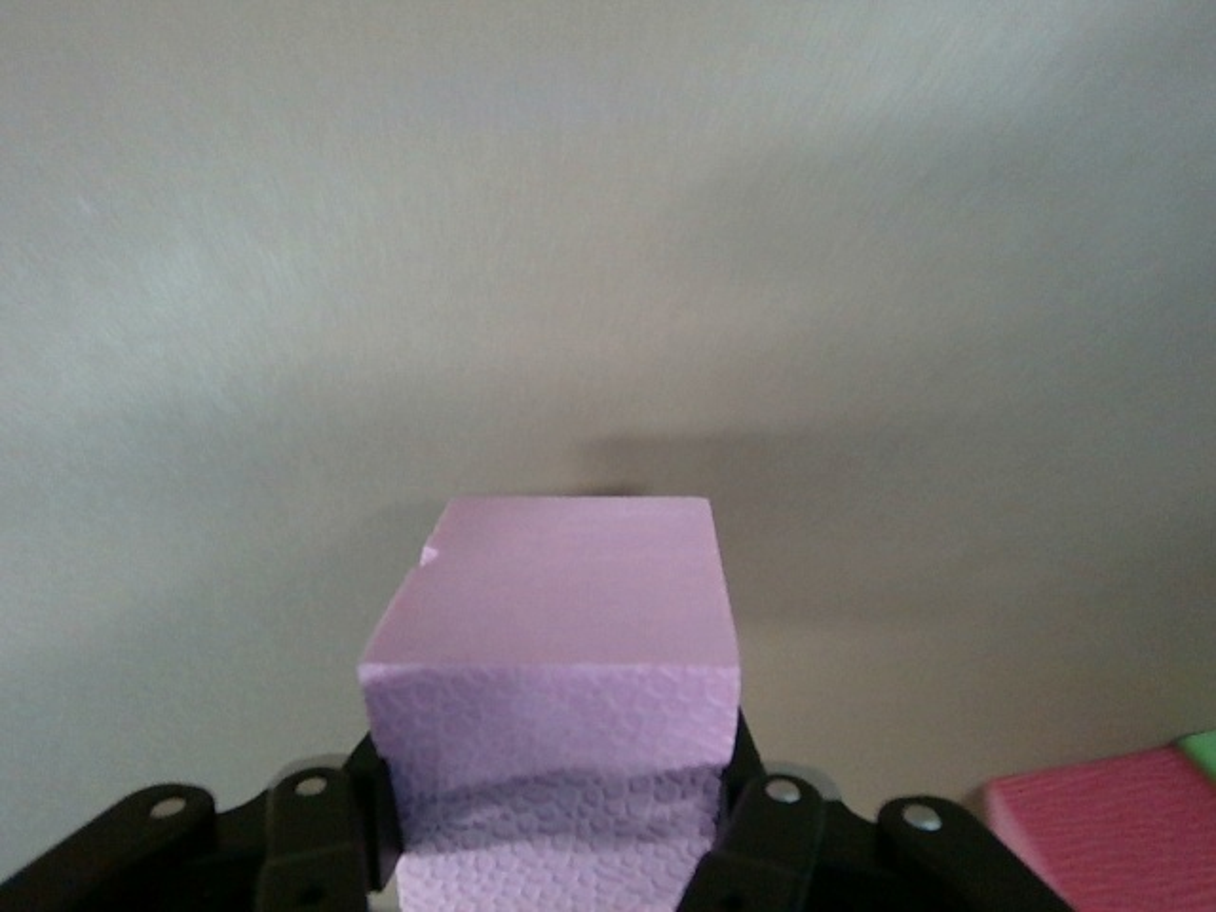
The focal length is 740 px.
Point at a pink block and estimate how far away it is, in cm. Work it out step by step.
Location: (551, 664)
Opposite edges: (367, 704), (738, 704)
Size in pixels = 738 - 367 = 371 px
Real size ≈ 6.0 cm
Distance = focal length · real size / size in pixels = 740 · 6.0 / 371 = 12.0 cm
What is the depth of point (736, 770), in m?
0.12
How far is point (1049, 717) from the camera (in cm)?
23.1
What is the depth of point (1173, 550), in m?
0.21
